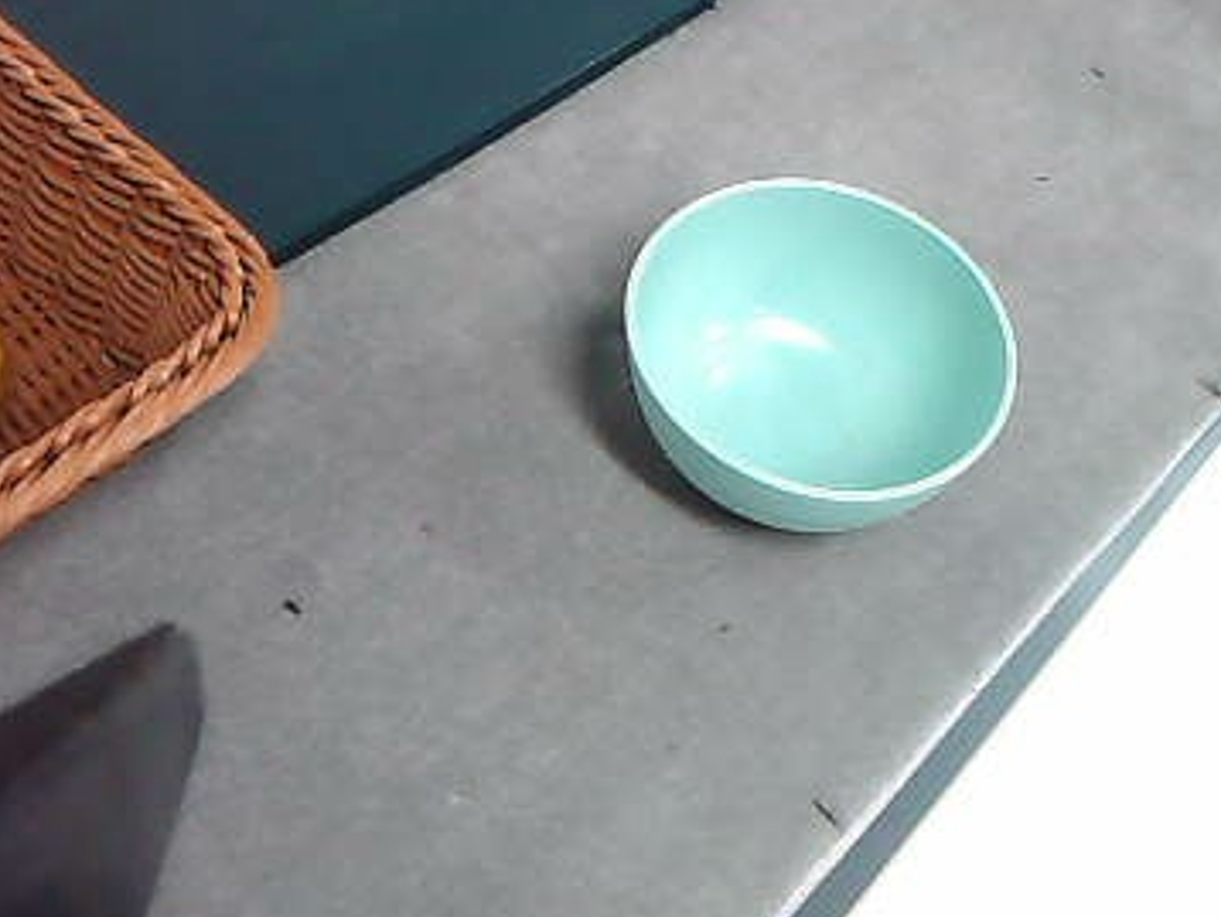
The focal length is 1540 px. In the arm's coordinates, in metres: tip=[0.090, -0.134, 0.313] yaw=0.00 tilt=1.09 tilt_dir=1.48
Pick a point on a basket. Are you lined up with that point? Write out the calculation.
Basket: pixel (179, 325)
Going straight down, the gripper lands: below the image
Error right in the image ≈ -0.130 m
Error up in the image ≈ 0.220 m
Image right, in the arm's axes = (cos(yaw), sin(yaw)) = (cos(0.00), sin(0.00)) = (1.000, 0.000)
Image up, in the arm's axes = (-sin(yaw), cos(yaw)) = (0.000, 1.000)
Move = error right × image right + error up × image up = -0.130 × (1.000, 0.000) + 0.220 × (0.000, 1.000) = (-0.130, 0.220) m
Goal = tip + move = (0.090, -0.134) + (-0.130, 0.220) = (-0.040, 0.086) m
Distance to move = √((-0.130)² + 0.220²) = 0.256 m
Lined up (within 0.02 m)? 0.256 ≥ 0.02, so no
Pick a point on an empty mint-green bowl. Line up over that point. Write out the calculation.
Empty mint-green bowl: pixel (820, 349)
Going straight down, the gripper lands: below the image
Error right in the image ≈ 0.060 m
Error up in the image ≈ 0.271 m
Image right, in the arm's axes = (cos(yaw), sin(yaw)) = (cos(0.00), sin(0.00)) = (1.000, 0.000)
Image up, in the arm's axes = (-sin(yaw), cos(yaw)) = (0.000, 1.000)
Move = error right × image right + error up × image up = 0.060 × (1.000, 0.000) + 0.271 × (0.000, 1.000) = (0.060, 0.271) m
Goal = tip + move = (0.090, -0.134) + (0.060, 0.271) = (0.150, 0.137) m
Distance to move = √(0.060² + 0.271²) = 0.278 m
Lined up already (within 0.02 m)? 0.278 ≥ 0.02, so no
